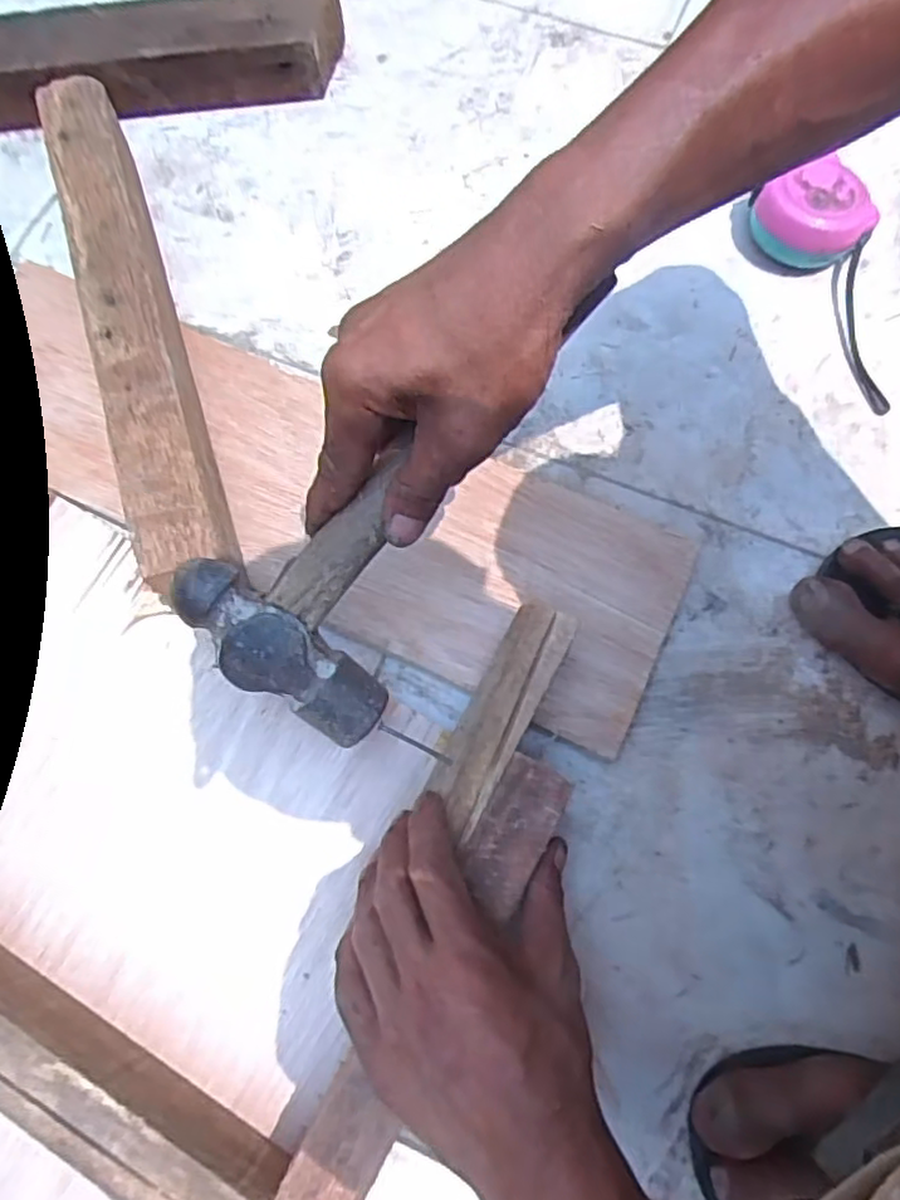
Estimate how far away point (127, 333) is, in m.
0.432
